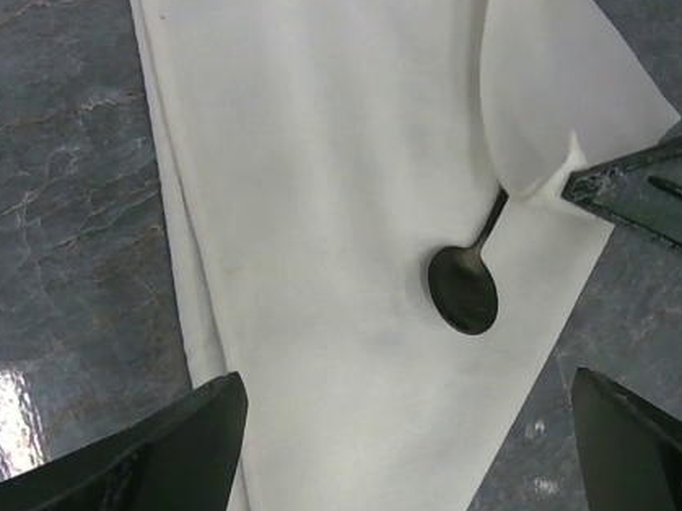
The spot at [663, 46] appears at a camera distance of 0.430 m.
Along the viewing axis, the spot at [363, 217] lies beyond the spot at [660, 495] by 0.256 m.
Measured from the camera, the farther of the spot at [482, 116] and the spot at [638, 456] is the spot at [482, 116].
Taking depth into account, the spot at [638, 456] and the spot at [482, 116] are 0.301 m apart.
